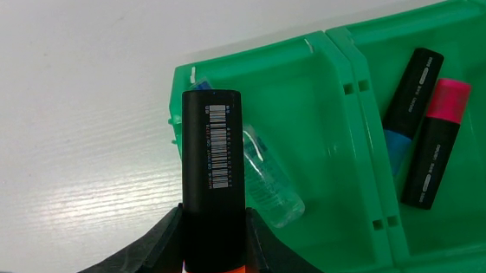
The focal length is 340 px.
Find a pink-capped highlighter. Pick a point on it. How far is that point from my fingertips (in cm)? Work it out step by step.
Where the fingertips would meet: at (214, 216), depth ≈ 14.9 cm
Pink-capped highlighter: at (446, 109), depth ≈ 26.8 cm
Forward = object depth - fingertip depth = 26.8 - 14.9 = 11.9 cm
Right of the fingertips ≈ 18.0 cm
Down from the fingertips ≈ -6.9 cm
Straight-line distance = sqrt(forward^2 + right^2 + down^2) = sqrt(11.9^2 + 18.0^2 + (-6.9)^2) = 22.7 cm
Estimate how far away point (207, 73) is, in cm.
26.2
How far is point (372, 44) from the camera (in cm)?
25.2
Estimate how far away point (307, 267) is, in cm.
8.4
